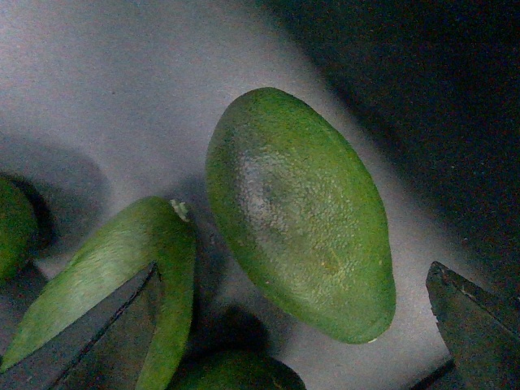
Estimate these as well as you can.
**What's the lateral misalignment of the avocado at pixel column 296, row 203 relative to the jaws? (in cm)**
right: 0.2

